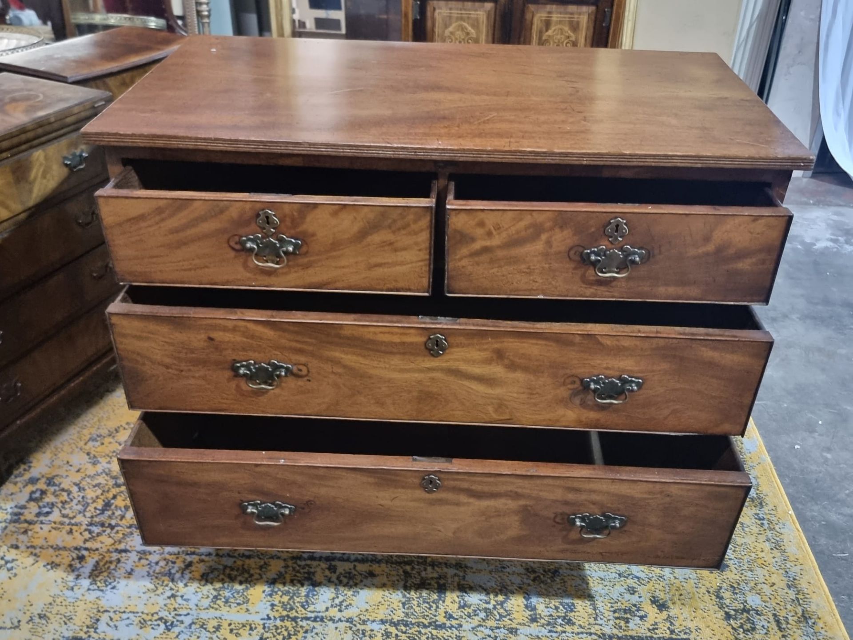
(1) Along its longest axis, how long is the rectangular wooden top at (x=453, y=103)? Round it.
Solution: 1.1 m or so.
